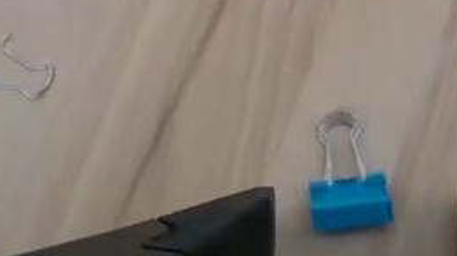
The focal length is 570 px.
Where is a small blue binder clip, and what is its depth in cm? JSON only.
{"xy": [351, 199], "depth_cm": 10.9}
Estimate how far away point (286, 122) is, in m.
0.121
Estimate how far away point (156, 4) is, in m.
0.136
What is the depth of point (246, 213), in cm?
8.6
